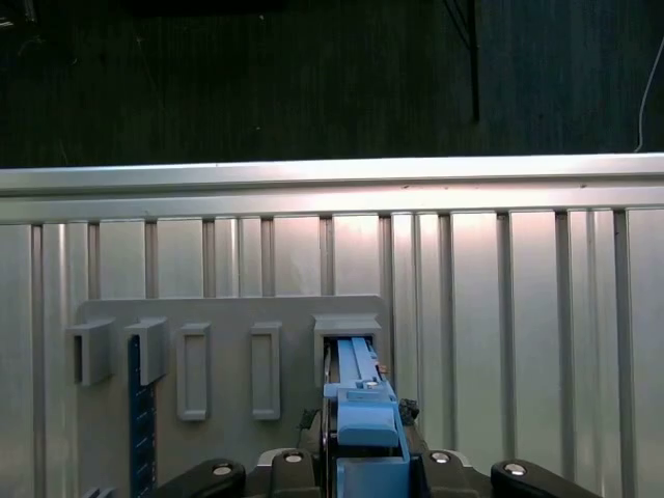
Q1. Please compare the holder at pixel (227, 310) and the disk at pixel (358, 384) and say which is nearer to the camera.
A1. disk

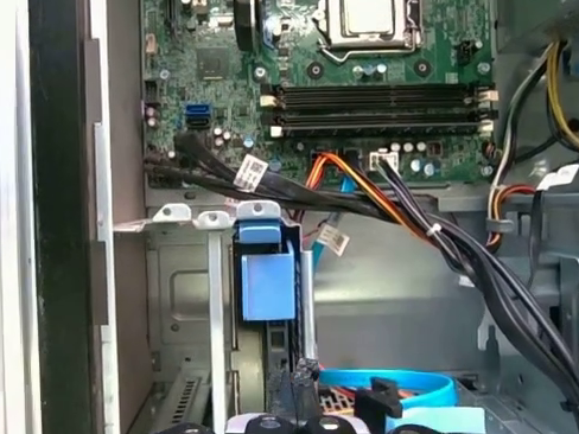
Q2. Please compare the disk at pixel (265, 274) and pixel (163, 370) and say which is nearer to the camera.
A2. disk at pixel (265, 274)

